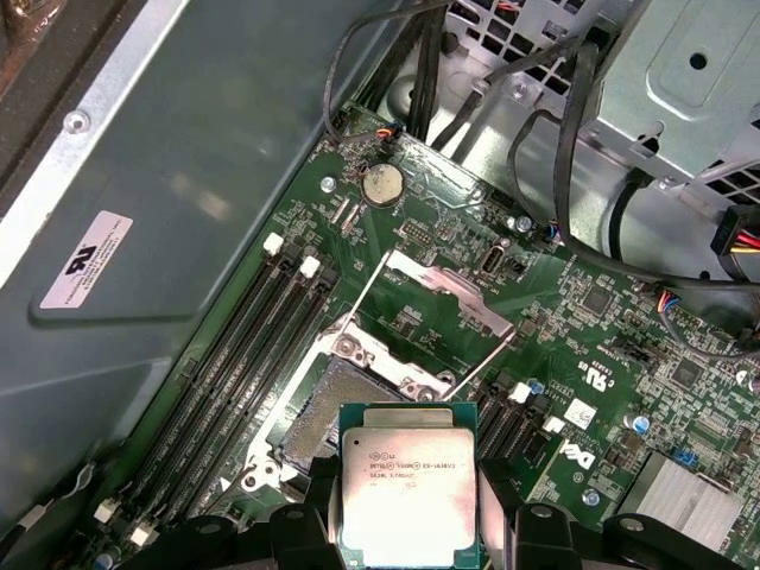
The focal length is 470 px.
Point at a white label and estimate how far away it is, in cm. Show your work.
Location: (77, 278)
Edge pixels: (58, 308), (116, 215)
Size in the image = √((116 - 58)² + (308 - 215)²) = 110 px
Physical size ≈ 3.0 cm
Distance from the camera = focal length · physical size / size in the image = 470 · 3.0 / 110 = 12.8 cm
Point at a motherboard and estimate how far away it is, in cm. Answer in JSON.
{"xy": [394, 282], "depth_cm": 23.6}
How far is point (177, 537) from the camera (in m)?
0.097
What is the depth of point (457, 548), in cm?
14.0
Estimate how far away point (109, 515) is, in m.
0.214
